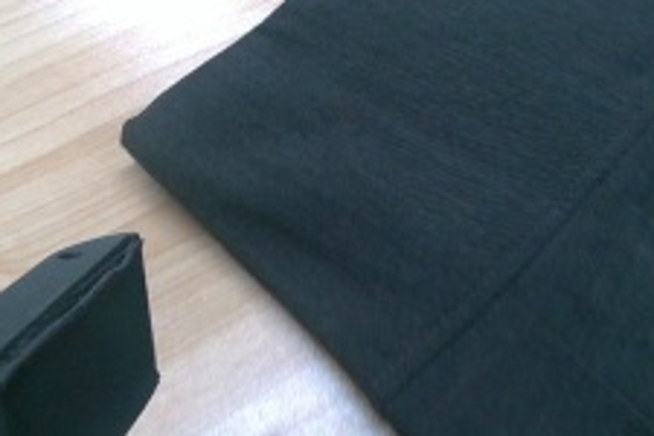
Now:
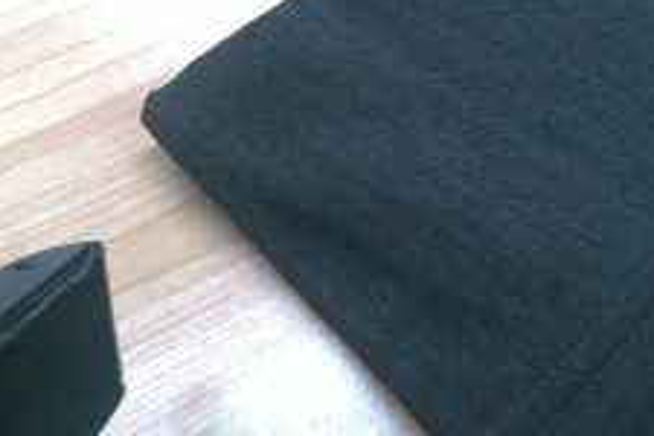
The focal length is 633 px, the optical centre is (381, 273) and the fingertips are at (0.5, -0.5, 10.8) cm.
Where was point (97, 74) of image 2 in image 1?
[88, 107]
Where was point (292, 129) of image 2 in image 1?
[239, 144]
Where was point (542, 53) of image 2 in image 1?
[446, 74]
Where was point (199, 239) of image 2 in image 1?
[172, 233]
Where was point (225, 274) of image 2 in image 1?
[192, 260]
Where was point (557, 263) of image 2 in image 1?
[450, 238]
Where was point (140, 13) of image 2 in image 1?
[121, 57]
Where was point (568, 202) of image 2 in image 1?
[463, 191]
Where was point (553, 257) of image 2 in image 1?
[447, 234]
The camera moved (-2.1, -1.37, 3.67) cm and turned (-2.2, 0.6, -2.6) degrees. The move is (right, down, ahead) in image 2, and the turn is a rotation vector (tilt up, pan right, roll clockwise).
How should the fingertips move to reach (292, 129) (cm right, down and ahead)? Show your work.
Same point in image 1: (239, 144)
Lens distortion: small
Corrected for the turn = (239, 144) rotated by (2.2, -0.6, 2.6) degrees = (237, 112)
Parallax in x = 237 - 292 = -55 px
Pixels from centre = 237 - 381 = -144 px
Depth = (focal length * move right - pixels from centre * move ahead) / parallax = (633 * (-2.1) - (-144) * 3.67) / (-55) = (-1329.3 - (-528.48)) / (-55) = -800.82 / (-55) = 14.6 cm
Right of the camera = (x - centre x) * depth / focal length = (292 - 381) * 14.6 / 633 = -2.1 cm
Down from the camera = (y - centre y) * depth / focal length = (129 - 273) * 14.6 / 633 = -3.3 cm
From the fingertips = (right, down, depth) - fingertips = (-2.1, -3.3, 14.6) - (0.5, -0.5, 10.8) = (-2.6, -2.8, 3.8) cm
Between the fingers? no
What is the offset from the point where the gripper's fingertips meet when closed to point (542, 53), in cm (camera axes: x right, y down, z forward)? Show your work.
Same point in image 1: (446, 74)
Lens distortion: small
Corrected for the turn = (446, 74) rotated by (2.2, -0.6, 2.6) degrees = (450, 50)
Parallax in x = 450 - 542 = -92 px
Pixels from centre = 450 - 381 = 69 px
Depth = (focal length * move right - pixels from centre * move ahead) / parallax = (633 * (-2.1) - 69 * 3.67) / (-92) = (-1329.3 - 253.23) / (-92) = -1582.53 / (-92) = 17.2 cm
Right of the camera = (x - centre x) * depth / focal length = (542 - 381) * 17.2 / 633 = 4.4 cm
Down from the camera = (y - centre y) * depth / focal length = (53 - 273) * 17.2 / 633 = -6.0 cm
From the fingertips = (right, down, depth) - fingertips = (4.4, -6.0, 17.2) - (0.5, -0.5, 10.8) = (3.9, -5.5, 6.4) cm
Between the fingers? no
